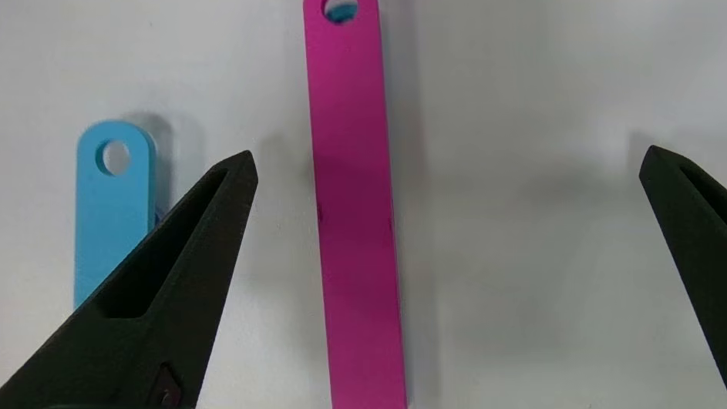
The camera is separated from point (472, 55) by 135 mm.
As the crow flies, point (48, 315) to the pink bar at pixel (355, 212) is 98 mm.
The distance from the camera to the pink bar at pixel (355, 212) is 128 mm.
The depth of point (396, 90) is 138 mm.
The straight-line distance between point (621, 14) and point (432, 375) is 112 mm.
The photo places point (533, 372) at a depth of 135 mm.
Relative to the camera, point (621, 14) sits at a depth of 129 mm.
